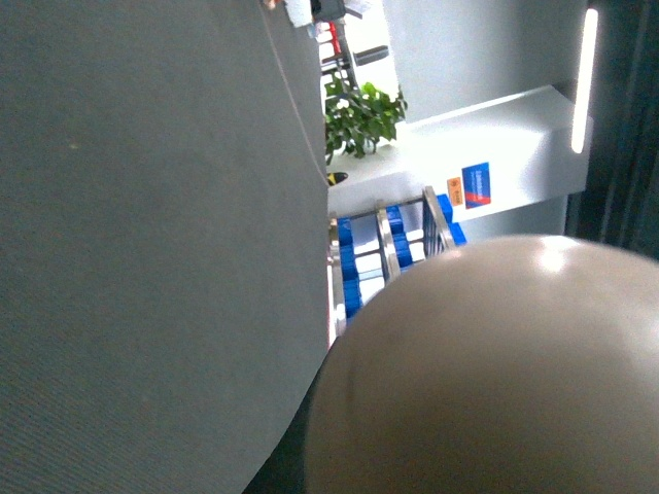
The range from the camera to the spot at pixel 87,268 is 26.0 centimetres.
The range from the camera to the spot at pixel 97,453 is 23.3 centimetres.
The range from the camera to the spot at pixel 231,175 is 56.2 centimetres.
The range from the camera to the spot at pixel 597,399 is 6.8 centimetres.
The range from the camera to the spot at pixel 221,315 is 43.7 centimetres.
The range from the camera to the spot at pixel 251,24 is 88.1 centimetres.
